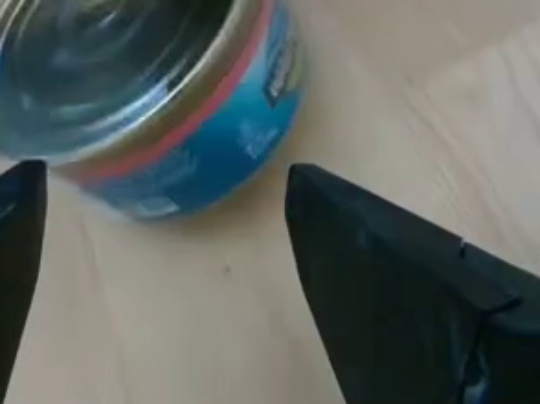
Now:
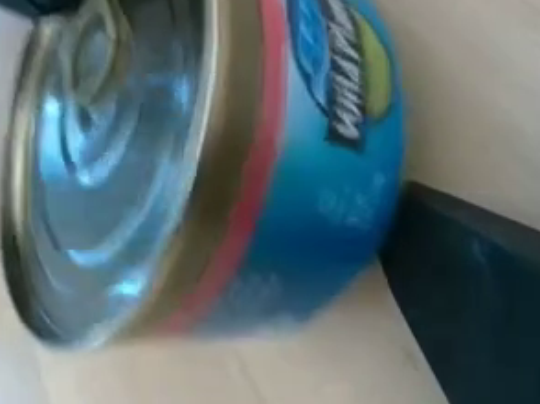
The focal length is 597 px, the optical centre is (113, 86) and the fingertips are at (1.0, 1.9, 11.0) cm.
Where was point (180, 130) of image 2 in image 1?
[166, 60]
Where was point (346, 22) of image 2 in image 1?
[292, 34]
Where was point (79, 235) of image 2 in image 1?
[35, 90]
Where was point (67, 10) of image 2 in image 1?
out of view
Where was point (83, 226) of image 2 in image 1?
[42, 86]
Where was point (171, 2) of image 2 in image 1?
out of view
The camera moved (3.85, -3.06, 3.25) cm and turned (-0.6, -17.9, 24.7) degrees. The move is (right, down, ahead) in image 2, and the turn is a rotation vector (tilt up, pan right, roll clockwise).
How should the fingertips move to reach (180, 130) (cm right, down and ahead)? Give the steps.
Same point in image 1: (166, 60)
Lens distortion: small
Without the rotation = (166, 60) rotated by (0.6, 17.9, -24.7) degrees = (341, -12)
Disparity in x = 341 − 180 = 161 px
Pixels from centre = 341 − 113 = 228 px
Depth = (focal length × move right − pixels from centre × move ahead) / disparity = (597 × 3.85 − 228 × 3.25) / 161 = (2298.45 − 741) / 161 = 1557.45 / 161 = 9.7 cm
Right of the camera = (x − centre x) × depth / focal length = (180 − 113) × 9.7 / 597 = 1.1 cm
Down from the camera = (y − centre y) × depth / focal length = (130 − 86) × 9.7 / 597 = 0.7 cm
From the fingertips = (right, down, depth) − fingertips = (1.1, 0.7, 9.7) − (1.0, 1.9, 11.0) = (0.1, -1.2, -1.3) cm
If I closed now, would that point be between the fingertips? maybe
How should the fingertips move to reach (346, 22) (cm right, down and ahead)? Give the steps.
Same point in image 1: (292, 34)
Lens distortion: small
Without the rotation = (292, 34) rotated by (0.6, 17.9, -24.7) degrees = (470, -105)
Disparity in y = -105 − 22 = -127 px
Pixels from centre = -105 − 86 = -191 px
Depth = (focal length × move down − pixels from centre × move ahead) / disparity = (597 × (-3.06) − (-191) × 3.25) / (-127) = (-1826.82 − (-620.75)) / (-127) = -1206.07 / (-127) = 9.5 cm
Right of the camera = (x − centre x) × depth / focal length = (346 − 113) × 9.5 / 597 = 3.7 cm
Down from the camera = (y − centre y) × depth / focal length = (22 − 86) × 9.5 / 597 = -1.0 cm
From the fingertips = (right, down, depth) − fingertips = (3.7, -1.0, 9.5) − (1.0, 1.9, 11.0) = (2.7, -2.9, -1.5) cm
If I closed now, would that point be between the fingertips? no
